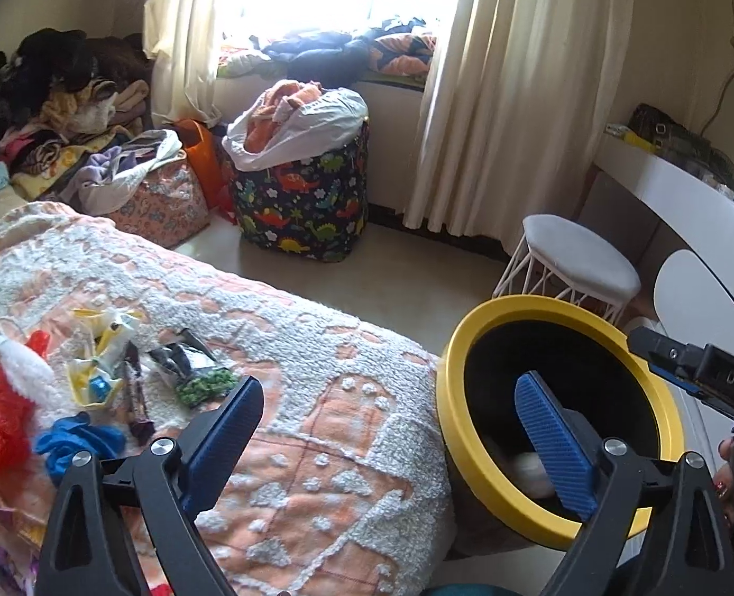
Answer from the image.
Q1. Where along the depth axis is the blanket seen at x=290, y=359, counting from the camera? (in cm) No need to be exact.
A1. The blanket seen at x=290, y=359 sits about 26 cm away.

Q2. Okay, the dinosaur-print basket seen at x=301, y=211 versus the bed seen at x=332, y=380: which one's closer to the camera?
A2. Closer: the bed

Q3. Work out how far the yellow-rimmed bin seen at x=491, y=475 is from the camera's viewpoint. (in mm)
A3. Somewhere near 172 mm.

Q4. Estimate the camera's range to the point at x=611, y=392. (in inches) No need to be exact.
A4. Looks like 12 in.

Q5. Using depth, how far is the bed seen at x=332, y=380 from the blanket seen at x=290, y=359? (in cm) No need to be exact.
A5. Close to 4 cm.

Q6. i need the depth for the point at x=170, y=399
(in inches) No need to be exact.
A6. Roughly 8 in.

